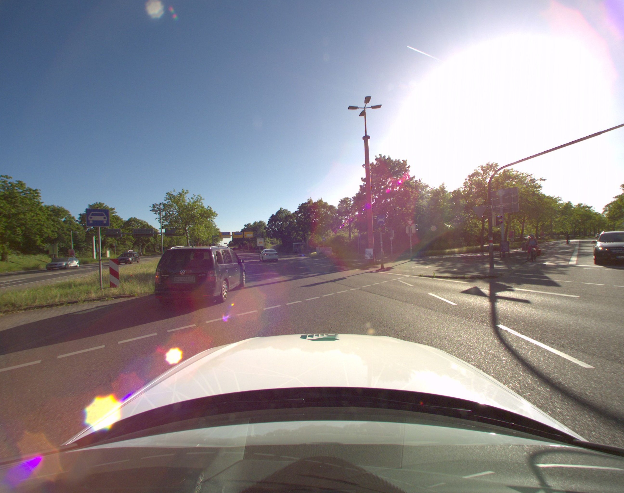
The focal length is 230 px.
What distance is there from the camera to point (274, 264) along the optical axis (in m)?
21.5

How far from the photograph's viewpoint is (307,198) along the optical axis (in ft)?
157

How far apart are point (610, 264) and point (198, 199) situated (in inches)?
1729

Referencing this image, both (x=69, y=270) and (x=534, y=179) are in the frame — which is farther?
(x=534, y=179)

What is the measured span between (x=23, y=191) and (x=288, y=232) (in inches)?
1855

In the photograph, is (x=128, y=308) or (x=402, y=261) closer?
(x=128, y=308)

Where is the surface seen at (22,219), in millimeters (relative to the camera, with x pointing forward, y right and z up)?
(33770, -42465, 3670)

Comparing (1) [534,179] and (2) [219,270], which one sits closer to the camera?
(2) [219,270]

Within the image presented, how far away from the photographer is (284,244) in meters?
70.1

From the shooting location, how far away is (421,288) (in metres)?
7.98

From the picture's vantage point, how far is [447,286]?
8.10 meters

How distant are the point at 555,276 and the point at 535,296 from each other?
14.6 feet

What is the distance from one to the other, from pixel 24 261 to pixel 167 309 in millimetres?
53247

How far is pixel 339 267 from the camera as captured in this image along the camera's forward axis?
16445 millimetres

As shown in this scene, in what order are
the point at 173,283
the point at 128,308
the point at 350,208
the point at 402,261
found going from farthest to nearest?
the point at 350,208 > the point at 402,261 > the point at 128,308 > the point at 173,283

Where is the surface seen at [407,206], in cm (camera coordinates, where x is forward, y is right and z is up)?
(3319, 1301, 537)

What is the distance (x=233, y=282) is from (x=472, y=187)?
121 ft

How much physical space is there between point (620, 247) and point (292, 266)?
1835 centimetres

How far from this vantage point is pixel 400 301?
625 centimetres

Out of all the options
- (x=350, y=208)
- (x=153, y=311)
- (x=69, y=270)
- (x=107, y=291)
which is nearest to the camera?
(x=153, y=311)

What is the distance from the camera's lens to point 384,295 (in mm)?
6917

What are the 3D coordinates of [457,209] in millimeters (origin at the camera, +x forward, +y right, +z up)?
(31386, 18961, 4695)

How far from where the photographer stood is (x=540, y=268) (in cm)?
1157
